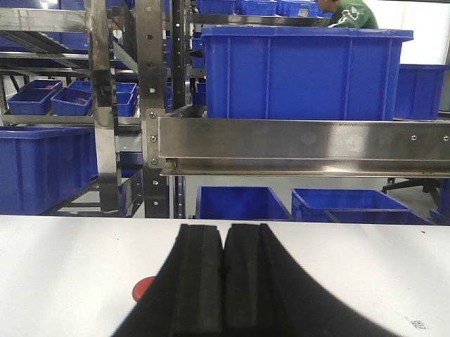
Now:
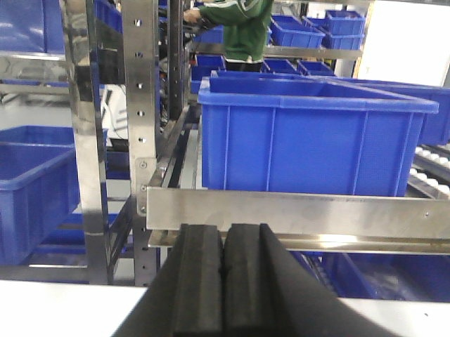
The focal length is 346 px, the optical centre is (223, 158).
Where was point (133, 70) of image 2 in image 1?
[143, 23]
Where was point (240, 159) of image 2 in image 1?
[240, 89]
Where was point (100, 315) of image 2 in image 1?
[117, 235]
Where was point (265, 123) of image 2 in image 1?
[262, 54]
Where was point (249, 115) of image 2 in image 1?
[247, 47]
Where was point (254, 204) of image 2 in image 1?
[255, 130]
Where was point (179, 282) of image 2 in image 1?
on the gripper
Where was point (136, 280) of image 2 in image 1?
hidden
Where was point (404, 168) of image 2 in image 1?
[391, 95]
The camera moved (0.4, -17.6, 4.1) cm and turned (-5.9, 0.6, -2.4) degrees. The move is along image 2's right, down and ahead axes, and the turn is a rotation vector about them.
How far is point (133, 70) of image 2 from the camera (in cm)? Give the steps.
Match in image 1: (143, 23)
Lens distortion: small
Without the rotation = (143, 23) rotated by (5.9, -0.6, 2.4) degrees = (142, -24)
Shift in y = -24 - 70 = -94 px
Pixels from centre = -24 - 158 = -182 px
Depth = (focal length · move down - pixels from centre · move ahead) / shift = (346 · (-17.6) - (-182) · 4.1) / (-94) = (-6089.6 - (-746.2)) / (-94) = -5343.4 / (-94) = 56.8 cm
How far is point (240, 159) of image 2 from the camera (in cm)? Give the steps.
Match in image 1: (240, 89)
Lens distortion: small
Without the rotation = (240, 89) rotated by (5.9, -0.6, 2.4) degrees = (240, 52)
Shift in y = 52 - 159 = -107 px
Pixels from centre = 52 - 158 = -106 px
Depth = (focal length · move down - pixels from centre · move ahead) / shift = (346 · (-17.6) - (-106) · 4.1) / (-107) = (-6089.6 - (-434.6)) / (-107) = -5655 / (-107) = 52.9 cm
